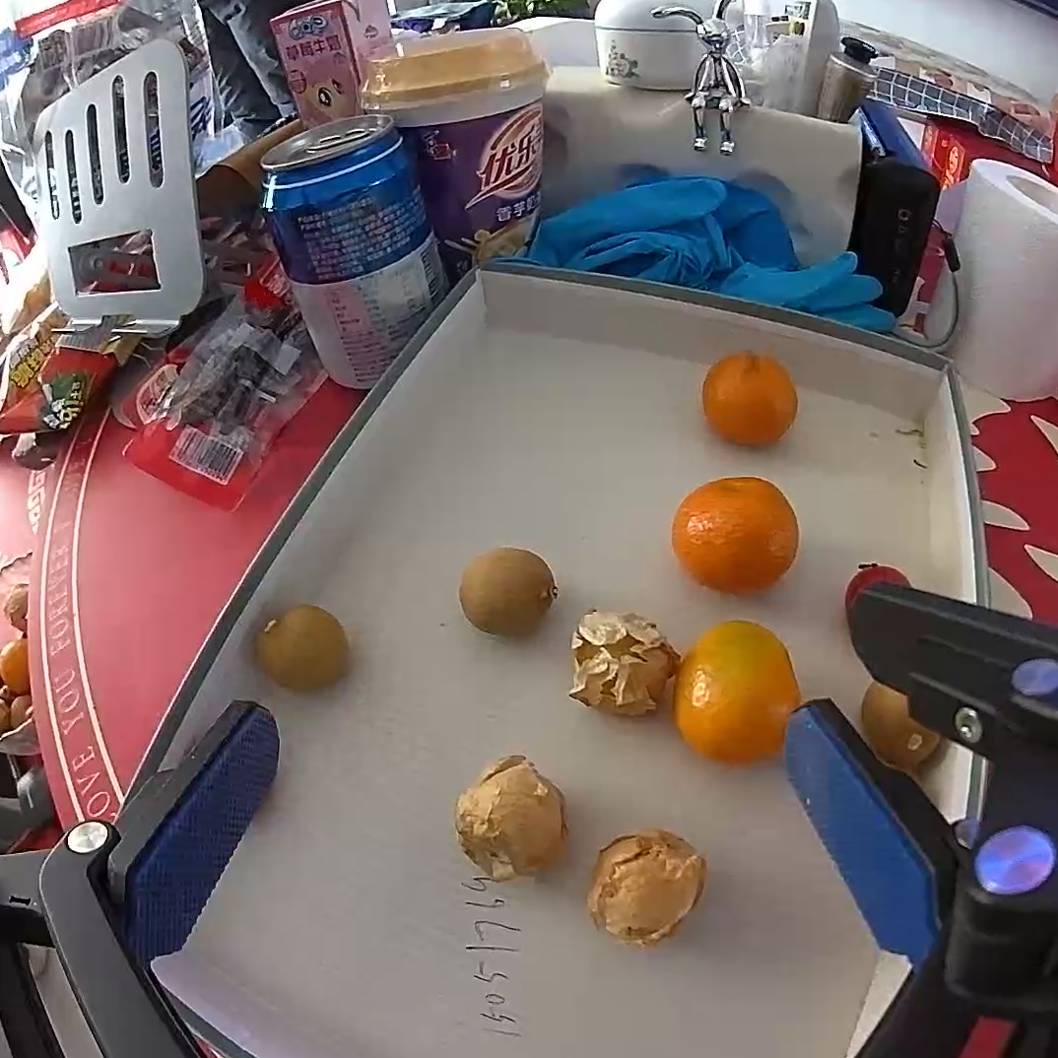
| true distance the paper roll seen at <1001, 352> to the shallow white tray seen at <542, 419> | 220 millimetres |
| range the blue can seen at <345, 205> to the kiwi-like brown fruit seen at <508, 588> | 146 millimetres |
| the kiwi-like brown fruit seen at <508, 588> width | 27 millimetres |
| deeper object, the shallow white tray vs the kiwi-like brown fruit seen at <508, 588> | the shallow white tray |
